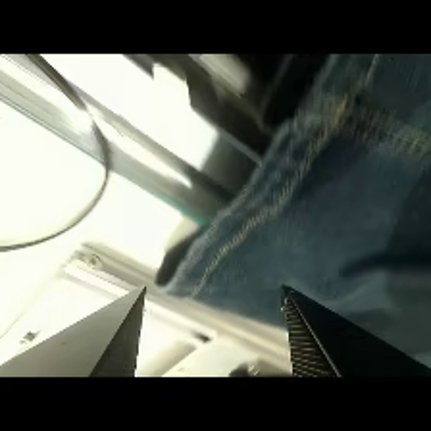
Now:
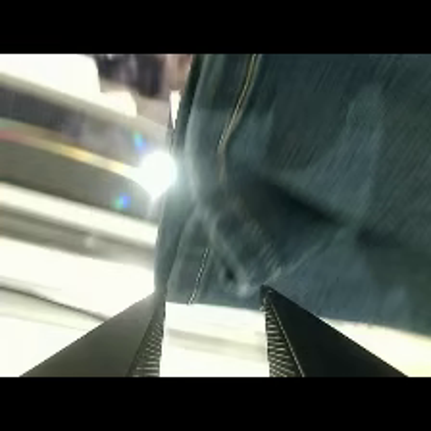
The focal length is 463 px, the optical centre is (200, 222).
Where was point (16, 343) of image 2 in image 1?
out of view
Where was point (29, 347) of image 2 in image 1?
out of view
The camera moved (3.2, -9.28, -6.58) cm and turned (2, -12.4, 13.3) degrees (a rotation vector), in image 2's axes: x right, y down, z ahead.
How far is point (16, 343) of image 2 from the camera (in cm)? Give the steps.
Same point in image 1: out of view, so can't triangulate
Depth ≈ 32.3 cm
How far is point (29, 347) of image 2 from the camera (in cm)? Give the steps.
Same point in image 1: out of view, so can't triangulate
Depth ≈ 32.4 cm
